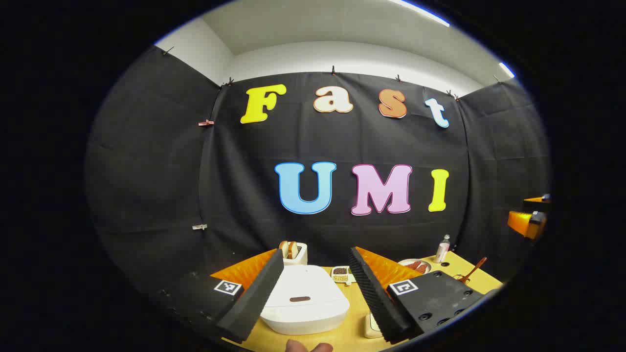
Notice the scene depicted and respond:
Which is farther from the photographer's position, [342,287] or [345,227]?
[345,227]

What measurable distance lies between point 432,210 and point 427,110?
2.352ft

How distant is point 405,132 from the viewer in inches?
29.97

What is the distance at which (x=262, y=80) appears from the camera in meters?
0.853

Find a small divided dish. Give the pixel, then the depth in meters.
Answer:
[342, 274], 0.637 meters

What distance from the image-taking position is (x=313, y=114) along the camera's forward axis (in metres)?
0.833

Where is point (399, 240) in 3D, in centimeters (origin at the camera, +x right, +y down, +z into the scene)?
(49.3, 39.8, 73.1)

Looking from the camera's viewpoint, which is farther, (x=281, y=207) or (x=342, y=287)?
(x=281, y=207)

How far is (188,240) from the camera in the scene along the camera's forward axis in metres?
0.632

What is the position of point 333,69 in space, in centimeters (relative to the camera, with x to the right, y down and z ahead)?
(14.1, -86.8, 82.3)

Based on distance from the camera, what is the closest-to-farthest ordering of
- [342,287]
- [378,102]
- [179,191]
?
1. [342,287]
2. [179,191]
3. [378,102]

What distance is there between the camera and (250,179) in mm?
832

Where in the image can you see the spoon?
(477,266)

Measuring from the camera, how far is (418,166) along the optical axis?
74.6cm

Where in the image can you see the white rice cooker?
[303,302]

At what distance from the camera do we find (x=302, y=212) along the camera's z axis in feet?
2.651

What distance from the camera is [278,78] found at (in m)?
0.852

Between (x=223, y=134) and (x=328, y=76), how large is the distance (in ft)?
2.696

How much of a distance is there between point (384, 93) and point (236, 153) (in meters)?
1.007

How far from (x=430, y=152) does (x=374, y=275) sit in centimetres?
95.8
